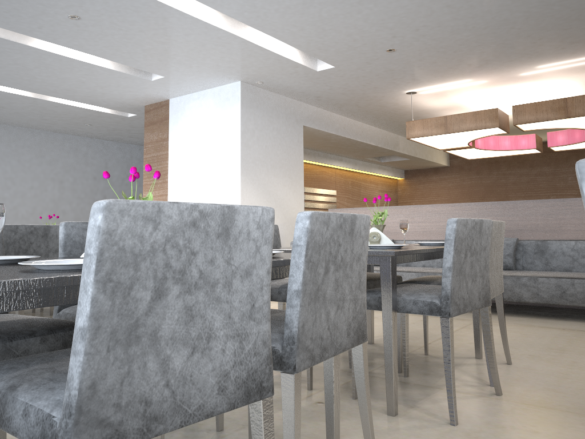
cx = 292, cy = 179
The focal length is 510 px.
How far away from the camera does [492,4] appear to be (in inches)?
158

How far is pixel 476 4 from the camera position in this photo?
4020mm

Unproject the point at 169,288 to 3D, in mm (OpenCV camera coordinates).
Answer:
(-204, 180, 838)

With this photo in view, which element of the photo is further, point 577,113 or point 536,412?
point 577,113

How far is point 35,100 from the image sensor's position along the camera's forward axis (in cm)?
674

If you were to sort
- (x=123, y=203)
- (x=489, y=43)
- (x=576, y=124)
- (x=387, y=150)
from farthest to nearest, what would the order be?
(x=387, y=150) > (x=576, y=124) > (x=489, y=43) > (x=123, y=203)

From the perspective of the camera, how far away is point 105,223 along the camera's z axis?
0.75m

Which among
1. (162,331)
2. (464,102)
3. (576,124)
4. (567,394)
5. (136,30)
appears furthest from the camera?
(464,102)

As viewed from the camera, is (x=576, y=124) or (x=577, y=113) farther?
(x=576, y=124)

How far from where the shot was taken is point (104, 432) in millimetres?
750

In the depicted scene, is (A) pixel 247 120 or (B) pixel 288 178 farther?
(B) pixel 288 178

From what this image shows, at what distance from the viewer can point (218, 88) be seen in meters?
6.17

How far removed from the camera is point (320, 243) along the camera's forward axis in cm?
126

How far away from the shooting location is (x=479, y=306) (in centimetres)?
212

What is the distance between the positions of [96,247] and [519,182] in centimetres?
1095

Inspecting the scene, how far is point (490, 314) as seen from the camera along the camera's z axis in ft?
7.26

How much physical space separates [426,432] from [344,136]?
621cm

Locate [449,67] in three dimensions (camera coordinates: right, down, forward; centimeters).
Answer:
(173, -123, 555)

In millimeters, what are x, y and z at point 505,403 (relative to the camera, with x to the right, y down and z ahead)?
(878, 922, 2079)

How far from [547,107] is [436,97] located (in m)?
1.56

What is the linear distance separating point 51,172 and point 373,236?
25.0 feet

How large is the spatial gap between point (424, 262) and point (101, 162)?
6.60m

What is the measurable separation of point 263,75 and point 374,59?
4.23 feet
